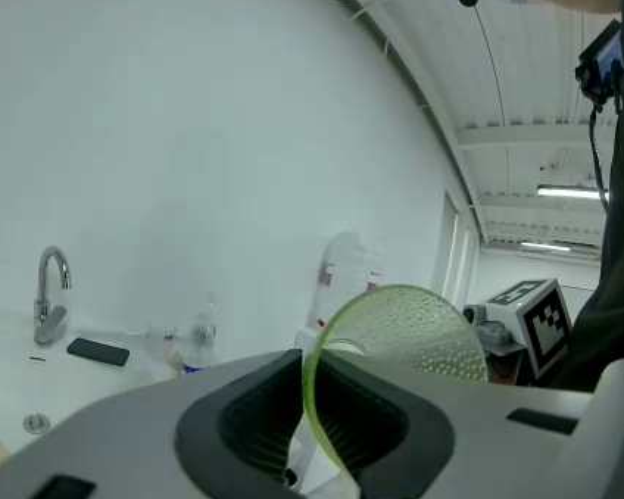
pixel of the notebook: can't see any notebook
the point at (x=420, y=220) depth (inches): 75
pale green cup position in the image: (x=411, y=336)
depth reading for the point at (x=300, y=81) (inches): 33
